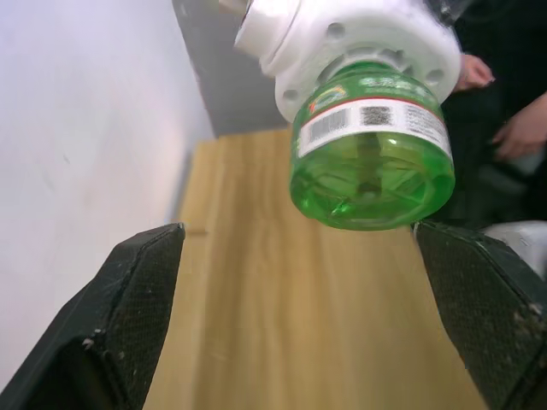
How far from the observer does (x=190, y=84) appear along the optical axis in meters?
0.638

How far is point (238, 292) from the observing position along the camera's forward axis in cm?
36.8

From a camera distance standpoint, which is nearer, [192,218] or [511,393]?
[511,393]

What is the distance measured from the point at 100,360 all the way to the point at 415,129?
0.087m

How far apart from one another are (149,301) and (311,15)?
96 millimetres

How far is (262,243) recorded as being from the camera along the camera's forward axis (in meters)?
0.414

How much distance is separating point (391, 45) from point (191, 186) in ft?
1.446

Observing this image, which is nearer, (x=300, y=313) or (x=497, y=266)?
(x=497, y=266)

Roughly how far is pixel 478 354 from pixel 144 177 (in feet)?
1.299

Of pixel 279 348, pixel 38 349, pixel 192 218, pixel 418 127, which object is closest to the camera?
pixel 38 349

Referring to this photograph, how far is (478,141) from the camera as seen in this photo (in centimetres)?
87.9

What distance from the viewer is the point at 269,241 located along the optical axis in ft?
1.361

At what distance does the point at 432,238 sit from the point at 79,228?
27.6 centimetres

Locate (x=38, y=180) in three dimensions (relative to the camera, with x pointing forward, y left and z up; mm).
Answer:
(240, 168, 17)

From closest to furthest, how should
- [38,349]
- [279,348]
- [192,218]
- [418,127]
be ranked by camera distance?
[38,349] → [418,127] → [279,348] → [192,218]

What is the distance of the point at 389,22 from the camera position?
0.104 m

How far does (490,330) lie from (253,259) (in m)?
0.339

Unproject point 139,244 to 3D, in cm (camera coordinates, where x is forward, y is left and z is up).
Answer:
(7.7, 3.0, -0.9)

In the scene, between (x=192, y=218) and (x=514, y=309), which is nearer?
(x=514, y=309)

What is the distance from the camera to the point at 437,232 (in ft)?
0.298

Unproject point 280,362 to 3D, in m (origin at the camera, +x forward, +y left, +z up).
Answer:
(0.307, -0.008, -0.145)

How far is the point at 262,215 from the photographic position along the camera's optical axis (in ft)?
1.473

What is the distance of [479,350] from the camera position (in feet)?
0.236
